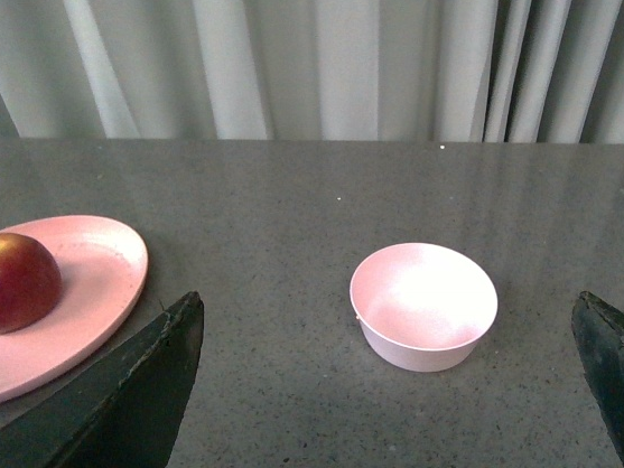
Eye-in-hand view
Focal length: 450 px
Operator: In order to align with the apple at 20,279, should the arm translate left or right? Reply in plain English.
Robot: From the hand's current position, the apple at 20,279 is to the left.
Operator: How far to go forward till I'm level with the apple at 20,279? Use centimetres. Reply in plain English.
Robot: To be level with the apple at 20,279, the gripper must still advance 21.4 centimetres.
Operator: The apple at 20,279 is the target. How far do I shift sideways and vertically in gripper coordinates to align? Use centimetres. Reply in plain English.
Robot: To center the apple at 20,279 on the tool axis, the gripper moves 28.8 centimetres to the left and 17.2 centimetres down.
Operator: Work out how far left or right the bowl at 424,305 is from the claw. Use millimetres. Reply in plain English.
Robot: The TCP must translate sideways to align with the bowl at 424,305, by 61 millimetres to the right.
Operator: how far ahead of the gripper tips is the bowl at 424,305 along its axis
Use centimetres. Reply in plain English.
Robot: Ignoring sideways offset, the bowl at 424,305 is ahead of the fingertips along the gripper's axis by 24.6 centimetres.
